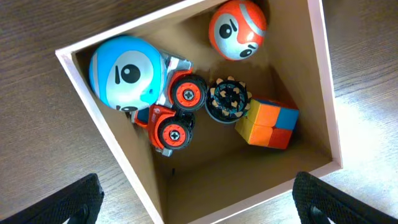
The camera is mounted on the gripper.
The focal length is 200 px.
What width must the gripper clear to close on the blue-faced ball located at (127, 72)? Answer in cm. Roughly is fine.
5 cm
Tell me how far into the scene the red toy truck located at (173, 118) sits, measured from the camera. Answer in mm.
200 mm
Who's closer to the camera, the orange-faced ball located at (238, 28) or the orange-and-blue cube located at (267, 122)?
The orange-faced ball
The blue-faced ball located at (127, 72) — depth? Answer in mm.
141 mm
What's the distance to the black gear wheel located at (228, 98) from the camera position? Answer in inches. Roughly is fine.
9 in
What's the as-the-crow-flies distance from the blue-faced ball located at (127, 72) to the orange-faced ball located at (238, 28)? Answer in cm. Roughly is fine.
11 cm
